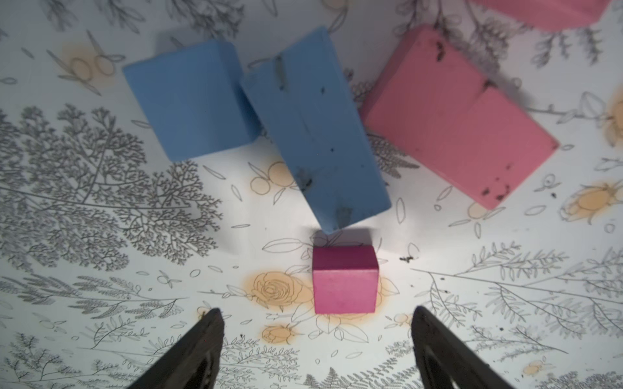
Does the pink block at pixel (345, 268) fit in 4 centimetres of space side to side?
yep
